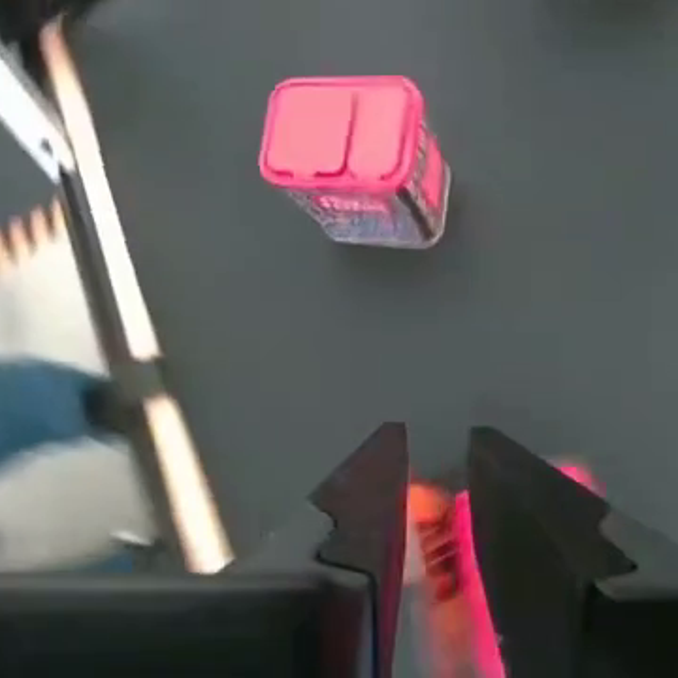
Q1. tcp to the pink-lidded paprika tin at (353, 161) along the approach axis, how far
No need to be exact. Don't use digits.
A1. sixteen centimetres

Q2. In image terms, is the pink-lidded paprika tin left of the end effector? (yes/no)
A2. yes

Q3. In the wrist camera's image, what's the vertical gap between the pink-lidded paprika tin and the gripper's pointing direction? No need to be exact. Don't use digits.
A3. up four centimetres

